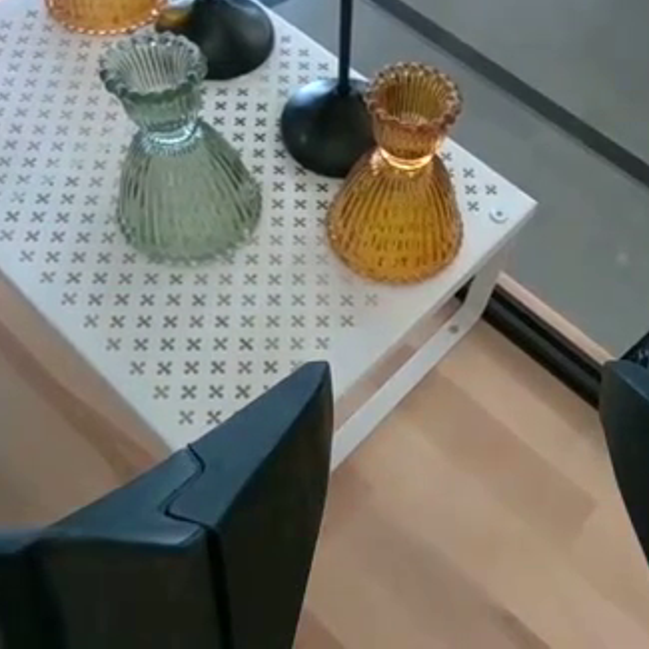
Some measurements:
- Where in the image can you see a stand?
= (4, 150)
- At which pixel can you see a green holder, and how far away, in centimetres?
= (180, 154), 28.2 centimetres
